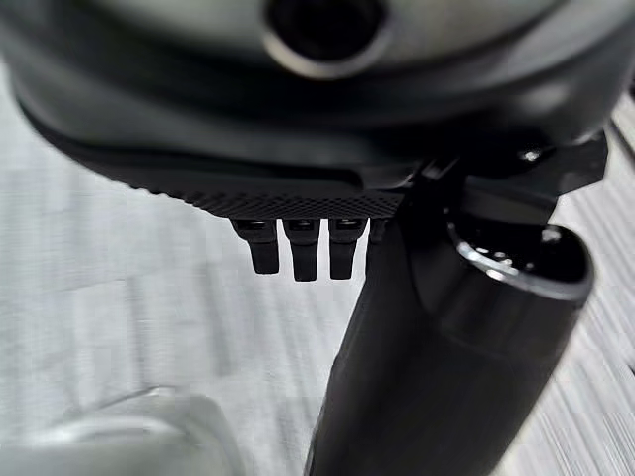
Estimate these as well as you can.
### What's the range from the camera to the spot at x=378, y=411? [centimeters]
7.4 cm

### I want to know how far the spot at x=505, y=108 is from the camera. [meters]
0.056 m

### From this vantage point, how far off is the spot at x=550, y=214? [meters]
0.067 m

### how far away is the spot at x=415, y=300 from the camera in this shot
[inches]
2.9 in

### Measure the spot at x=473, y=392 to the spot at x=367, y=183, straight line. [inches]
2.1 in

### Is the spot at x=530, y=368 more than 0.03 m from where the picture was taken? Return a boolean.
true

